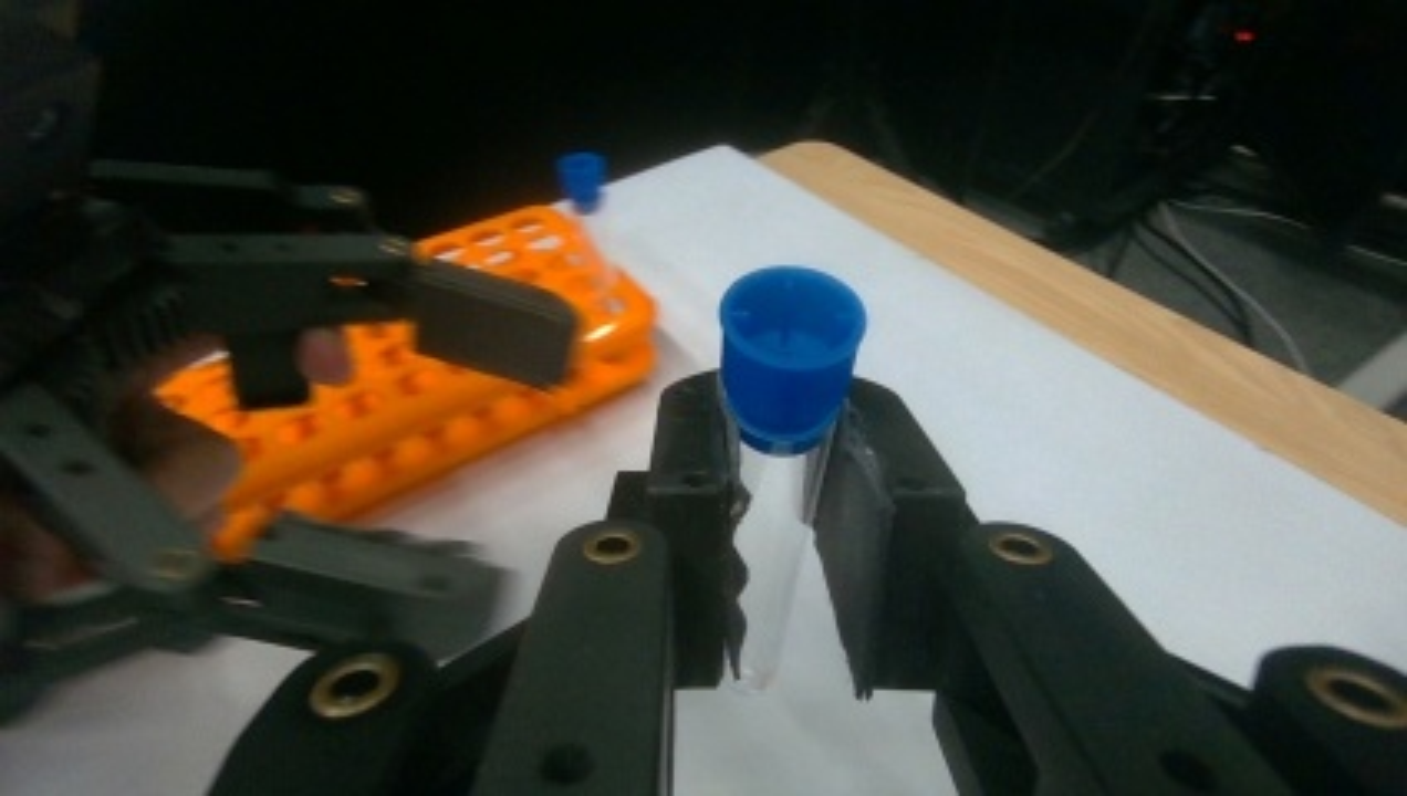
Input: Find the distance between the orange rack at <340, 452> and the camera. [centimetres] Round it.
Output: 27 cm.
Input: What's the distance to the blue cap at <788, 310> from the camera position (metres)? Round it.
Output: 0.07 m.
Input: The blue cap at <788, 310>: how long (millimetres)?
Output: 20 mm.
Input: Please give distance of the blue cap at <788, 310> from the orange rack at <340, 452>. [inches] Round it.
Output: 10 in.
